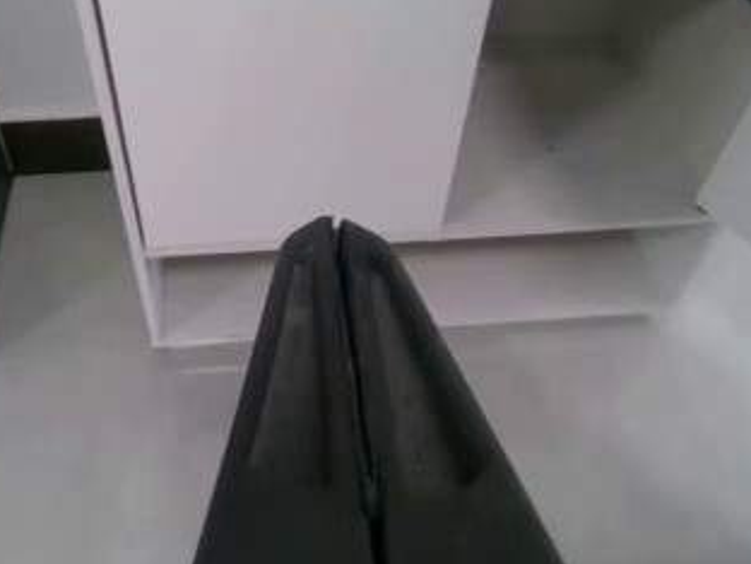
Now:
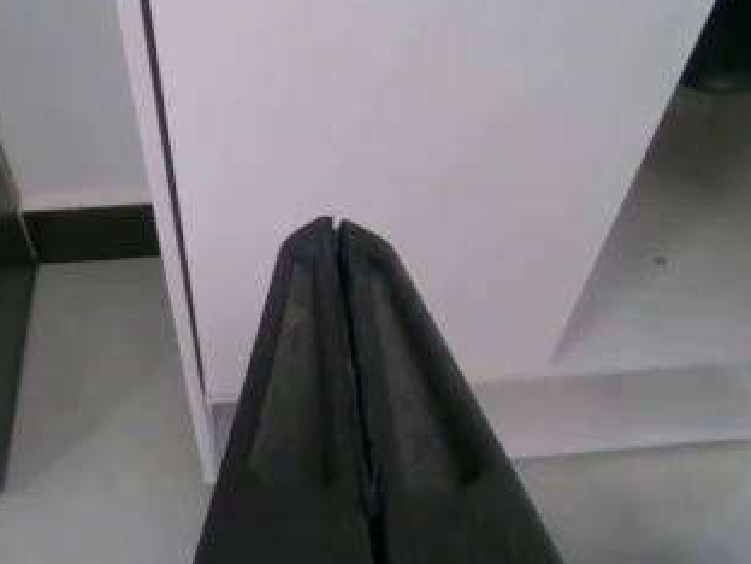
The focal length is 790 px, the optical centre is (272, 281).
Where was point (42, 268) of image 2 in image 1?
[16, 180]
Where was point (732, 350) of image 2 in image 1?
[604, 217]
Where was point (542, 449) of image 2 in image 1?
[452, 320]
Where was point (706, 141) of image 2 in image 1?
[600, 54]
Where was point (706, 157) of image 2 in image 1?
[599, 67]
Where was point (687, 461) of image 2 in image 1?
[582, 334]
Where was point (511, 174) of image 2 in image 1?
[379, 28]
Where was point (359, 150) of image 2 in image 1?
[251, 3]
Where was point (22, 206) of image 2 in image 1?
out of view
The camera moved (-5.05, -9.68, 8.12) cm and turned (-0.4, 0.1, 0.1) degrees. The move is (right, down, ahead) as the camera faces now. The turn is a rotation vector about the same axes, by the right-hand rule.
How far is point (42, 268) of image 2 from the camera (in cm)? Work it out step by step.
In image 1: (16, 180)
Lens distortion: small
Without the rotation = (16, 180) rotated by (0.4, -0.1, -0.1) degrees = (14, 175)
Disparity in y = 175 - 268 = -93 px
Pixels from centre = 175 - 281 = -106 px
Depth = (focal length * move down - pixels from centre * move ahead) / disparity = (790 * (-9.68) - (-106) * 8.12) / (-93) = (-7647.2 - (-860.72)) / (-93) = -6786.48 / (-93) = 73.0 cm
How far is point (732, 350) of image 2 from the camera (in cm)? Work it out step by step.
In image 1: (604, 217)
Lens distortion: small
Without the rotation = (604, 217) rotated by (0.4, -0.1, -0.1) degrees = (602, 211)
Disparity in y = 211 - 350 = -139 px
Pixels from centre = 211 - 281 = -70 px
Depth = (focal length * move down - pixels from centre * move ahead) / disparity = (790 * (-9.68) - (-70) * 8.12) / (-139) = (-7647.2 - (-568.4)) / (-139) = -7078.8 / (-139) = 50.9 cm
